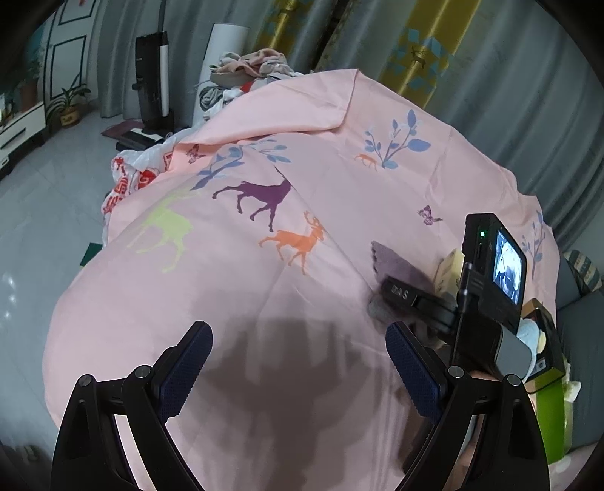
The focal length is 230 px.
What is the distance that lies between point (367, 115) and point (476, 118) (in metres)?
0.68

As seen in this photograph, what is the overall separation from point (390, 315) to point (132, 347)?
232mm

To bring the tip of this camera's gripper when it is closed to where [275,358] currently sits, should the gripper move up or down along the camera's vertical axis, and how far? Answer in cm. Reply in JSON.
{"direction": "down", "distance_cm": 4.3}

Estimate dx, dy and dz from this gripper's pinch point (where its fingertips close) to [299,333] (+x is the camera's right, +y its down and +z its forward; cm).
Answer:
(0.0, 2.8, 5.7)

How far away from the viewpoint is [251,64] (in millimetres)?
417

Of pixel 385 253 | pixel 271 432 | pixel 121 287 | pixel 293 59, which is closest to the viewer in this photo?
pixel 271 432

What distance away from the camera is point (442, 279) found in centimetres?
27.0

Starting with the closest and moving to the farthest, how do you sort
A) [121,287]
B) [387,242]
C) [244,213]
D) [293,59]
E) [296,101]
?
1. [121,287]
2. [244,213]
3. [387,242]
4. [296,101]
5. [293,59]

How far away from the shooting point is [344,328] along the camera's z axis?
0.20 metres

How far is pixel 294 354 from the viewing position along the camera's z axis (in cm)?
17.5

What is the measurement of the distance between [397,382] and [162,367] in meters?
0.20

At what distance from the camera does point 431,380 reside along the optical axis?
0.07 metres

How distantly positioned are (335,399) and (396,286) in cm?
10.6

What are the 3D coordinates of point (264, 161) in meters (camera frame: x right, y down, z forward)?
(-0.049, -0.136, 0.305)

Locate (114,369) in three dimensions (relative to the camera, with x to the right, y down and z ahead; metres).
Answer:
(-0.132, 0.079, 0.112)

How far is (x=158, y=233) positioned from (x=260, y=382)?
164 mm

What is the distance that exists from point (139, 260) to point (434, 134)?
659 mm

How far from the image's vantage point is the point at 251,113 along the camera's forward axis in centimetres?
43.4

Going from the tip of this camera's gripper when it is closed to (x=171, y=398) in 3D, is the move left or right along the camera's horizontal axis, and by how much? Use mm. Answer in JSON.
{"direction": "left", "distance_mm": 46}

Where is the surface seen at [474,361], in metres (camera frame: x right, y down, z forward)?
(0.107, 0.063, 0.102)

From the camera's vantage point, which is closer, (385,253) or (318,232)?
(318,232)

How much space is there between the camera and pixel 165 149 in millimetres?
449

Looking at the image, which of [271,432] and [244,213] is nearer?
[271,432]

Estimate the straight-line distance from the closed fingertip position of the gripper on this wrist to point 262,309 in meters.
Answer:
0.07

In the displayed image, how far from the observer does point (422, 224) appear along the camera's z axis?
39.8 cm

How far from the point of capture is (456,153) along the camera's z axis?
469 millimetres

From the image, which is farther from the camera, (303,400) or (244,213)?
(244,213)
